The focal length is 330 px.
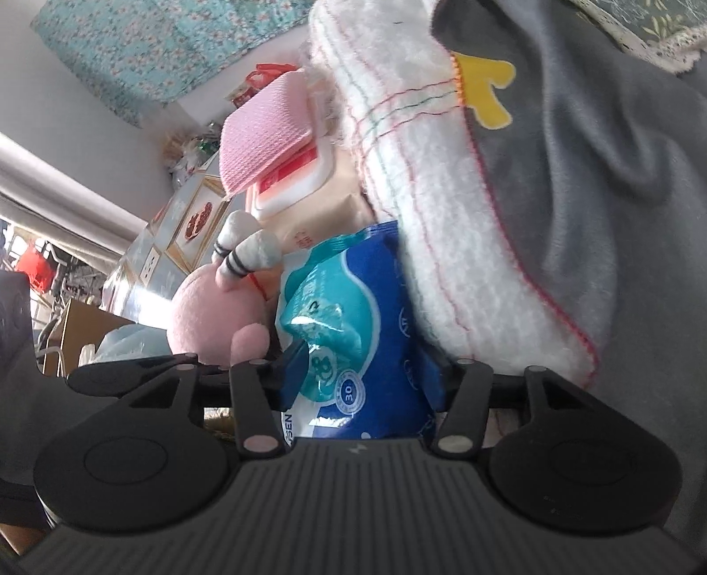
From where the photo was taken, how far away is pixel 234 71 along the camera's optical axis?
4.531 ft

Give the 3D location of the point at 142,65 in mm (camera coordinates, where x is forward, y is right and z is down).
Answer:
(1158, -1100, -1027)

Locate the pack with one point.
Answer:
(353, 310)

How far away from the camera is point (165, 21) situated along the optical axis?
1020 mm

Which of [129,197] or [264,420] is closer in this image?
[264,420]

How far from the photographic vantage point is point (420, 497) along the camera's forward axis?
1.80 inches

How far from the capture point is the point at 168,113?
1.460 metres

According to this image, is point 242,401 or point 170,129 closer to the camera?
point 242,401

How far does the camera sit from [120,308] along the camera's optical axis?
0.518 m

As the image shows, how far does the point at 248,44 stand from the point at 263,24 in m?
0.126

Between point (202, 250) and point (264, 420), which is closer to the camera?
point (264, 420)

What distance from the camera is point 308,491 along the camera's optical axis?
4.7 cm

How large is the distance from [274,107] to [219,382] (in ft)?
0.646

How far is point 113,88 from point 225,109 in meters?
0.691

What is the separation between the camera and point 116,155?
1311mm

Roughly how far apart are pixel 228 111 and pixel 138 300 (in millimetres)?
1482

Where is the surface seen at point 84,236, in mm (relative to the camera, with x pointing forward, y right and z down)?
(1228, -1385, -163)

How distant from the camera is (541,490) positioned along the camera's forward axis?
4.2 cm
